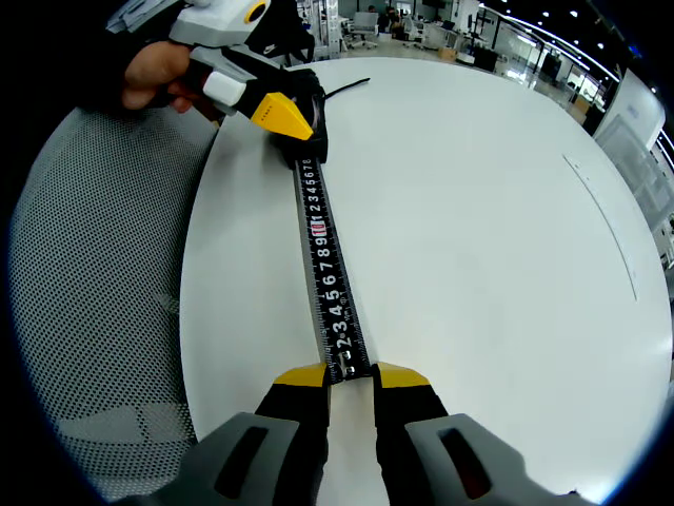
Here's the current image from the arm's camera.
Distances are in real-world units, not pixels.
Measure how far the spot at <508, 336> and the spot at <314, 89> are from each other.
9.8 inches
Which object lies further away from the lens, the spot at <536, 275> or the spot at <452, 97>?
the spot at <452, 97>
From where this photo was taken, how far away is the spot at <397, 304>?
5.7 inches
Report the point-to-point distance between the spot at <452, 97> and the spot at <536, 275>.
13.1 inches
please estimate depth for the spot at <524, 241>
6.3 inches
